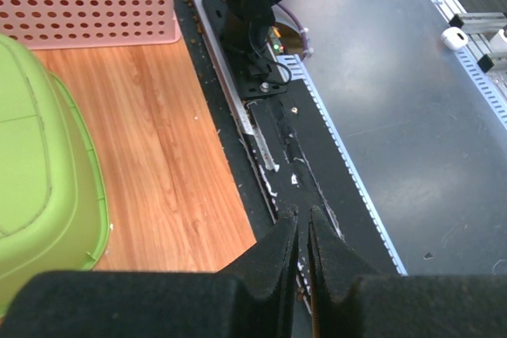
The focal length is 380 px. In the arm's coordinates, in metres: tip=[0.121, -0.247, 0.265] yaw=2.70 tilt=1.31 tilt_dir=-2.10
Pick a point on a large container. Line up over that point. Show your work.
Large container: at (18, 206)
Spot straight below the gripper: (221, 286)
Error right in the image ~ -0.148 m
Error up in the image ~ 0.028 m
Image right, in the arm's axes = (cos(yaw), sin(yaw)) = (cos(2.70), sin(2.70)) = (-0.904, 0.427)
Image up, in the arm's axes = (-sin(yaw), cos(yaw)) = (-0.427, -0.904)
Move = error right * image right + error up * image up = -0.148 * (-0.904, 0.427) + 0.028 * (-0.427, -0.904) = (0.122, -0.089) m
Target = tip + move = (0.121, -0.247) + (0.122, -0.089) = (0.243, -0.336) m
Length of the move = sqrt(0.122**2 + (-0.089)**2) = 0.151 m
Lined up before moving (within 0.02 m)? 0.151 >= 0.02, so no
